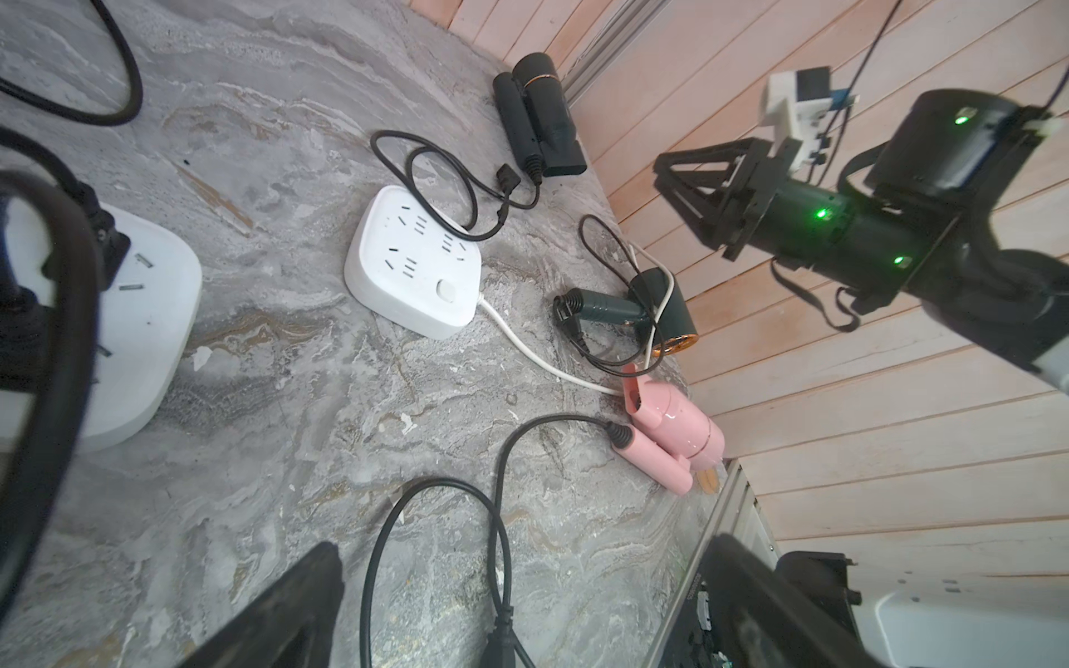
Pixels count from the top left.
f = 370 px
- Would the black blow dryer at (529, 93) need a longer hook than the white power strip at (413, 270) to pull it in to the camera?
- yes
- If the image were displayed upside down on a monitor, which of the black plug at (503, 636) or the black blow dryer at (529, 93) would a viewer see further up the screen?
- the black plug
